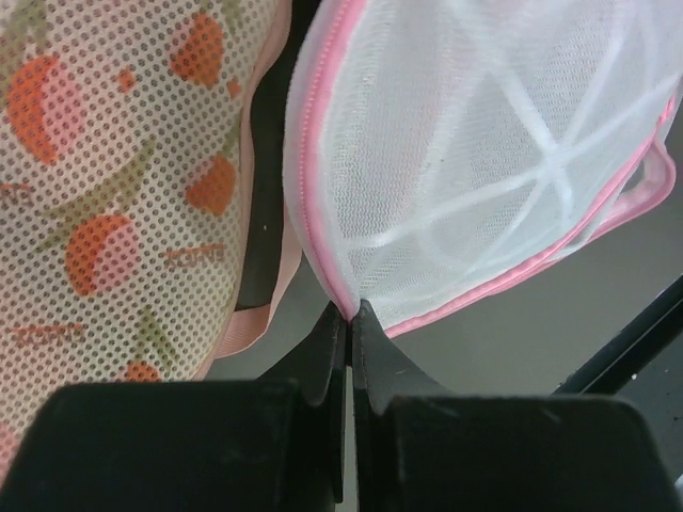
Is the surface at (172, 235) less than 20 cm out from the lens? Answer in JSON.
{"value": true}
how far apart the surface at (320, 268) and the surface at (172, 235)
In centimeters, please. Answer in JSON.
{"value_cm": 6.5}
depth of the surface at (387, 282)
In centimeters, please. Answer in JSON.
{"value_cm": 13.4}
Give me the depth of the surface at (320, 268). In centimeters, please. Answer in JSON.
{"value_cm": 11.4}
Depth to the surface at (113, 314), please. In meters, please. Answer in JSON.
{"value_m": 0.146}
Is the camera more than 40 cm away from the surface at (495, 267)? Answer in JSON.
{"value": false}
